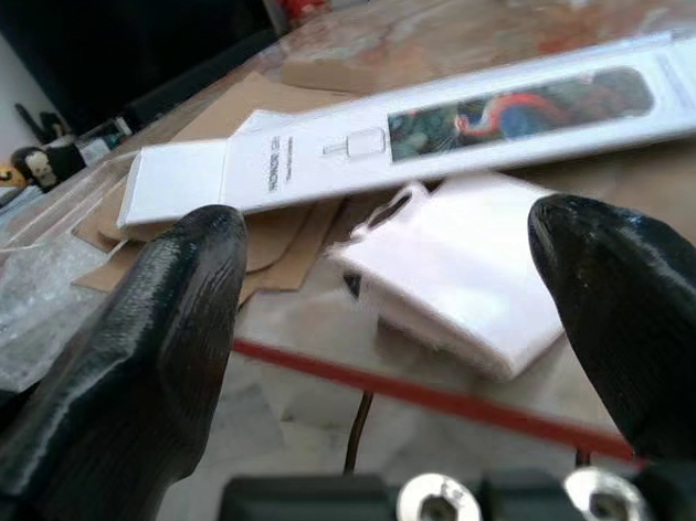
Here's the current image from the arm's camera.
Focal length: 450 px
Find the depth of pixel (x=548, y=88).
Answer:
23.0 cm.
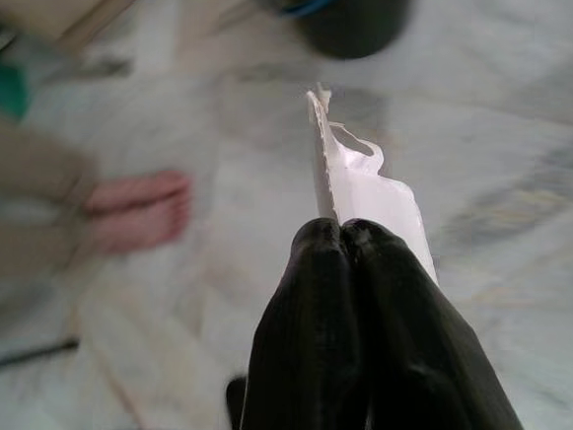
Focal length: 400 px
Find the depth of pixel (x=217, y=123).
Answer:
82.1 cm.
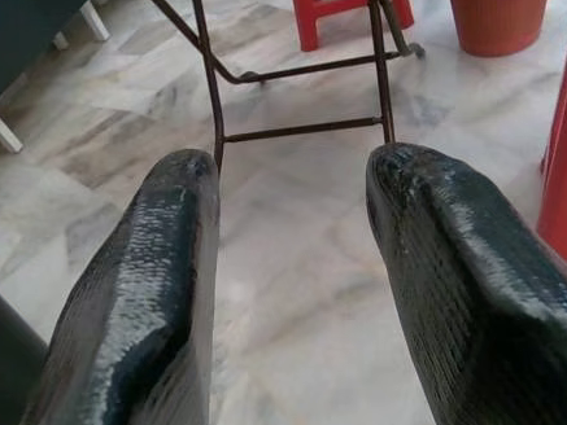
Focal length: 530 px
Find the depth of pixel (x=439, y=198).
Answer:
6.9 cm.
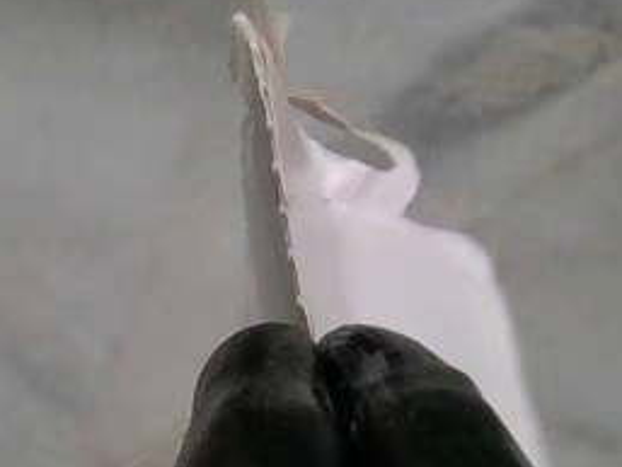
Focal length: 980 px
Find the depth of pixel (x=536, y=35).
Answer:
77.7 cm.
